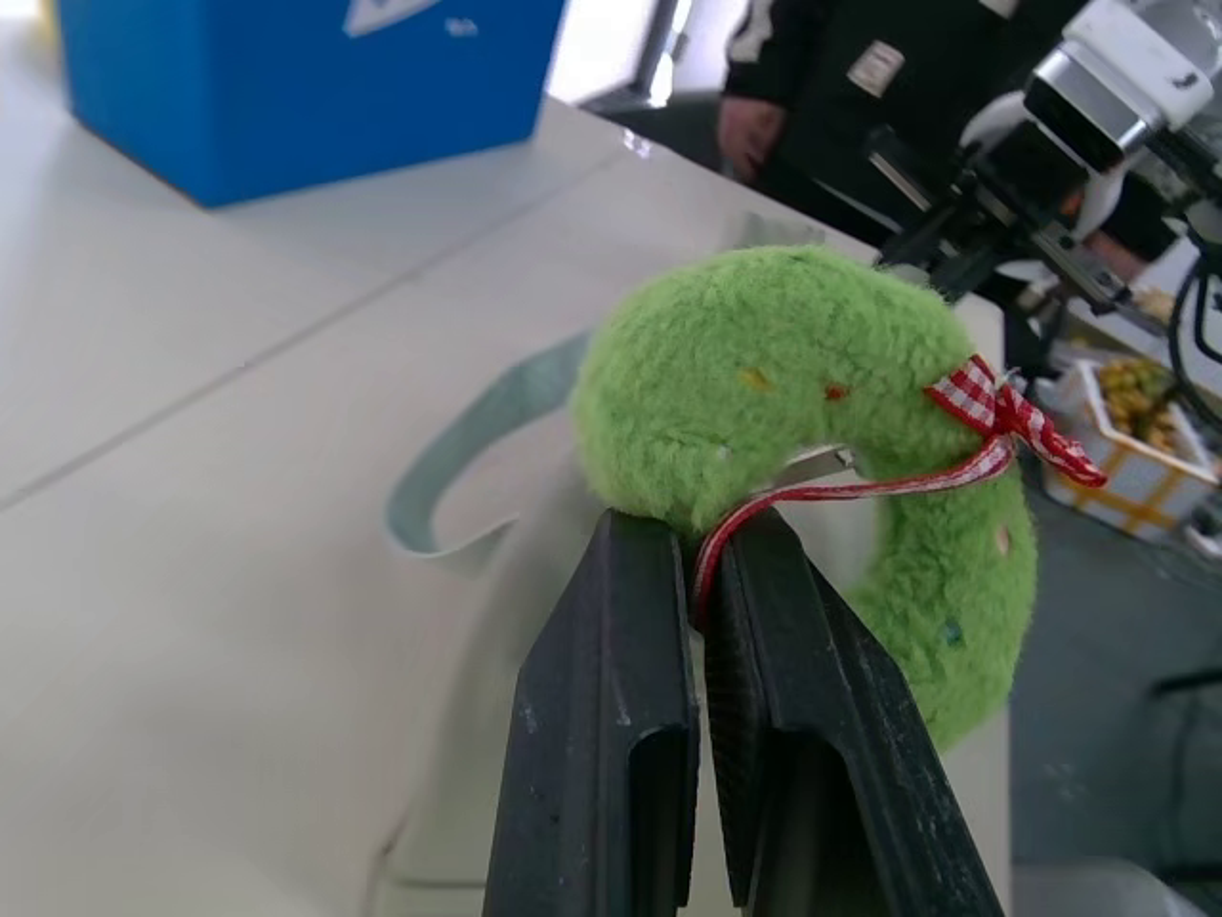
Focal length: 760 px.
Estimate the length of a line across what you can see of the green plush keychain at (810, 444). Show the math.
Real size ~ 6.6 cm
Edges: (608, 323), (1034, 578)
Size in pixels = sqrt((1034 - 608)**2 + (578 - 323)**2) = 496 px
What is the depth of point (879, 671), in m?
0.07
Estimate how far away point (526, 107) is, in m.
0.61
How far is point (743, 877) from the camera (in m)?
0.07
